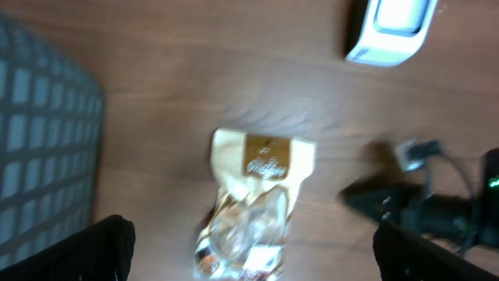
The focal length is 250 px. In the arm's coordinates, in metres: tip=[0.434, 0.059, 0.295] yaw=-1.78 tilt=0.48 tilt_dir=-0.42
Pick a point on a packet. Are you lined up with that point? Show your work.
Packet: at (262, 165)
Where the gripper would land: (228, 164)
Error right in the picture: about 0.049 m
Error up in the picture: about 0.001 m
Picture right, in the arm's axes = (cos(yaw), sin(yaw)) = (cos(-1.78), sin(-1.78)) = (-0.208, -0.978)
Picture up, in the arm's axes = (-sin(yaw), cos(yaw)) = (0.978, -0.208)
Move = error right * picture right + error up * picture up = 0.049 * (-0.208, -0.978) + 0.001 * (0.978, -0.208) = (-0.009, -0.048) m
Goal = tip + move = (0.434, 0.059) + (-0.009, -0.048) = (0.425, 0.011) m
Length of the move = sqrt((-0.009)^2 + (-0.048)^2) = 0.049 m
Lined up (within 0.02 m)? 0.049 >= 0.02, so no
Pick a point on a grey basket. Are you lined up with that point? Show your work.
Grey basket: at (51, 97)
Where the gripper would land: (228, 164)
Error right in the picture: about -0.172 m
Error up in the picture: about 0.074 m
Picture right, in the arm's axes = (cos(yaw), sin(yaw)) = (cos(-1.78), sin(-1.78)) = (-0.208, -0.978)
Picture up, in the arm's axes = (-sin(yaw), cos(yaw)) = (0.978, -0.208)
Move = error right * picture right + error up * picture up = -0.172 * (-0.208, -0.978) + 0.074 * (0.978, -0.208) = (0.108, 0.153) m
Goal = tip + move = (0.434, 0.059) + (0.108, 0.153) = (0.542, 0.212) m
Length of the move = sqrt(0.108^2 + 0.153^2) = 0.187 m
Lined up (within 0.02 m)? 0.187 >= 0.02, so no
